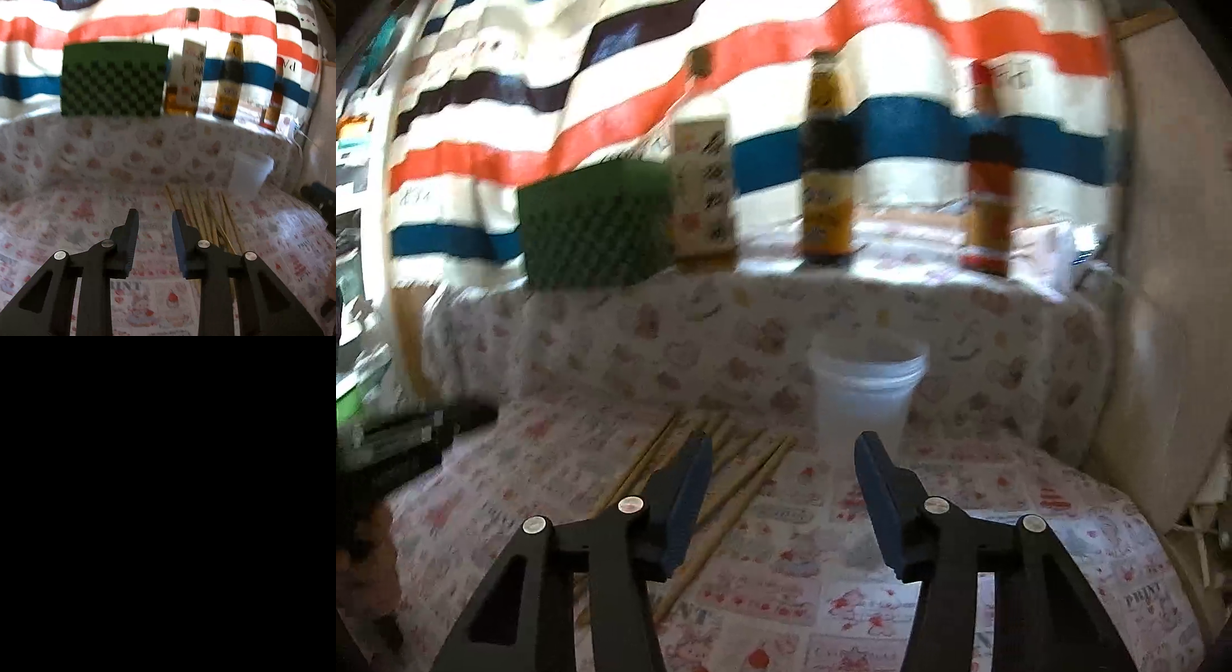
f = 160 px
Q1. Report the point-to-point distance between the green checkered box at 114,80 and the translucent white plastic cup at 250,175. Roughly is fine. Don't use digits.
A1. three hundred six millimetres

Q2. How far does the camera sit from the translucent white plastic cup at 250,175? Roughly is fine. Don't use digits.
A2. three hundred millimetres

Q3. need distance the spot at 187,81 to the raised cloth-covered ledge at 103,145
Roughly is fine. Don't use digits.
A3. one hundred ninety-nine millimetres

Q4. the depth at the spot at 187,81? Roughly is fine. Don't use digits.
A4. two hundred seventy-one millimetres

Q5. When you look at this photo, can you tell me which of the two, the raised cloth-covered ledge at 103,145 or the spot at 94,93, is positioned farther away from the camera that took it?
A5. the raised cloth-covered ledge at 103,145

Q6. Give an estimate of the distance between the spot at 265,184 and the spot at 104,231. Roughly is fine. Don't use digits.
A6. four hundred fifty-three millimetres

